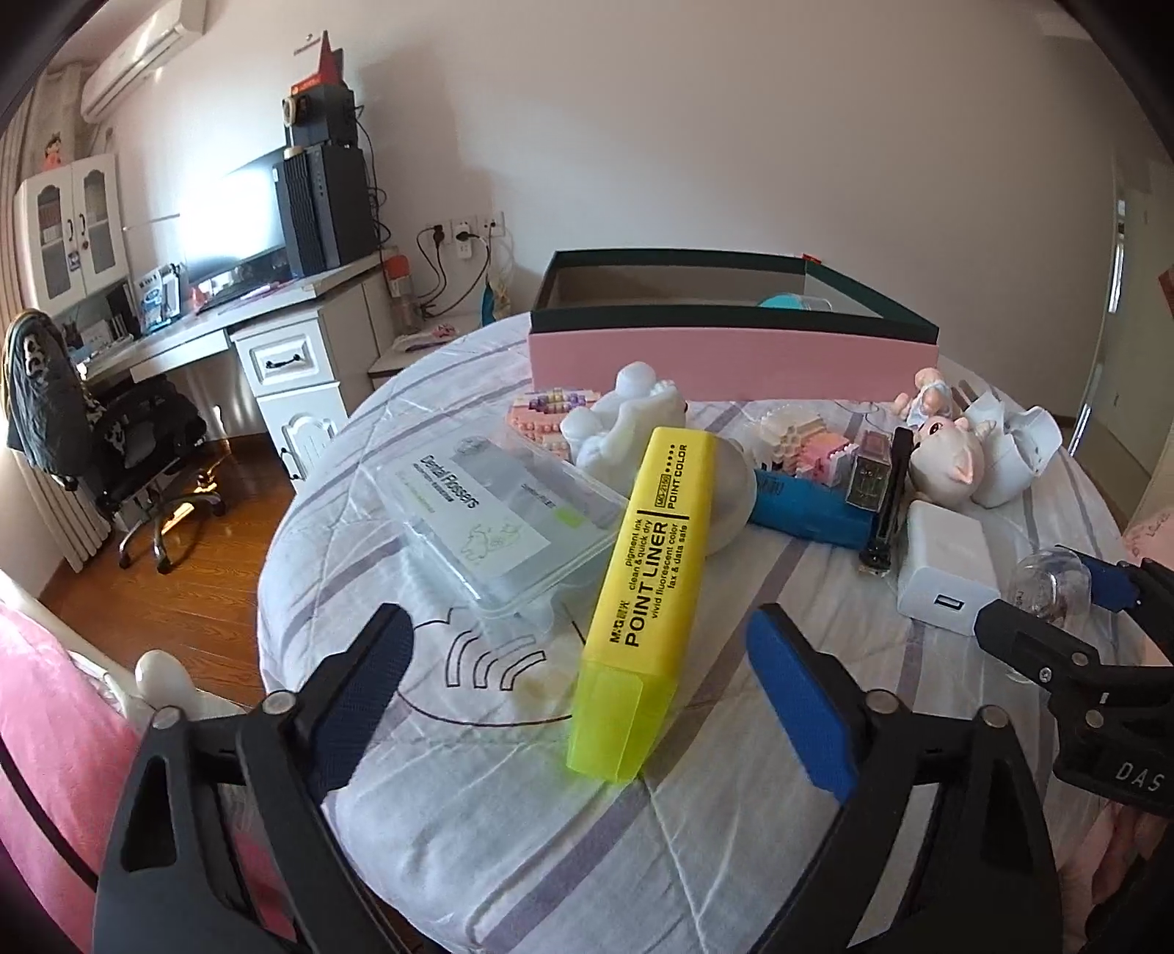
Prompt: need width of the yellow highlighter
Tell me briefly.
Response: Looks like 0.023m.

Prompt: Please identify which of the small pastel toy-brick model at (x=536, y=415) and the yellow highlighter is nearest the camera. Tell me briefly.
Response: The yellow highlighter is closest.

